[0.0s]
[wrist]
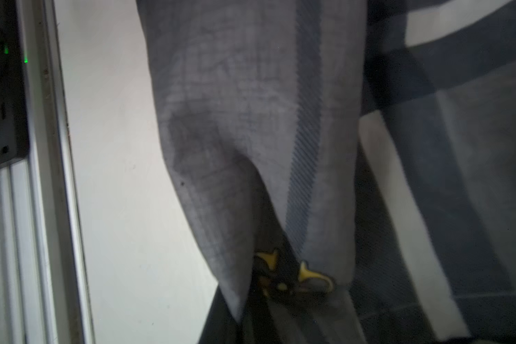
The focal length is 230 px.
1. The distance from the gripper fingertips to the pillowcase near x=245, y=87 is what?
approx. 7 centimetres
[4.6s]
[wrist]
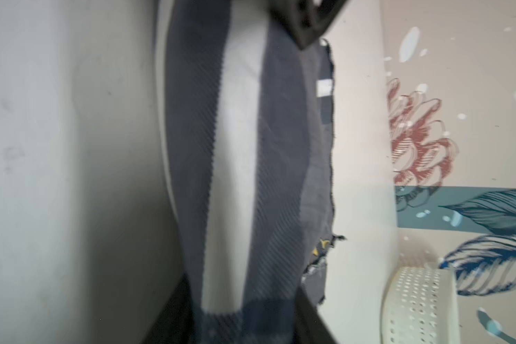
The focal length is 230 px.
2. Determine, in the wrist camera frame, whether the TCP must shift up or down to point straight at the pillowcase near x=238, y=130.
up
